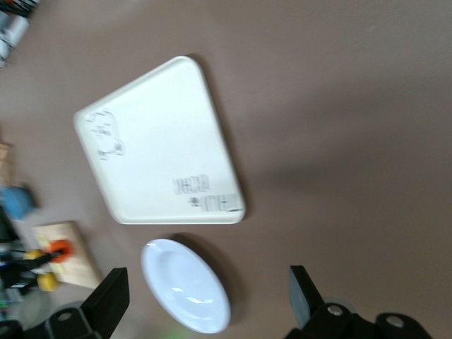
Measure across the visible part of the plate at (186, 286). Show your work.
Real size ~ 22.6 cm
Edge pixels: (145, 245), (226, 326)
Apparent size = sqrt((226 - 145)**2 + (326 - 245)**2) = 115 px
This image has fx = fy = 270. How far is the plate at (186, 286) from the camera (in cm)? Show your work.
Depth = focal length * real size / apparent size = 270 * 22.6 / 115 = 53.1 cm
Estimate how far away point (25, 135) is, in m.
0.819
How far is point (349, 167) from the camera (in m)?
0.317
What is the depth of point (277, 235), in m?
0.410
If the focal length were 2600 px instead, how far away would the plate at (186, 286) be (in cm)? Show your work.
Depth = focal length * real size / apparent size = 2600 * 22.6 / 115 = 511.0 cm
